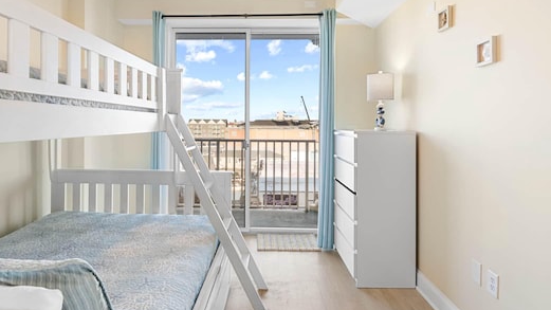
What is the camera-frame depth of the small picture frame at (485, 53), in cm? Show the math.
Opposite edges: (488, 37), (488, 65)
Physical size across the line of sight ≈ 14.0 cm
Size in the image = 65 - 37 = 28 px
Focal length ≈ 380 px
Depth = focal length · physical size / size in the image = 380 · 14.0 / 28 = 190.0 cm
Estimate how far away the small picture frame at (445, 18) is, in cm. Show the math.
Opposite edges: (447, 5), (447, 29)
Physical size across the line of sight ≈ 14.6 cm
Size in the image = 29 - 5 = 24 px
Depth = focal length · physical size / size in the image = 380 · 14.6 / 24 = 231.2 cm
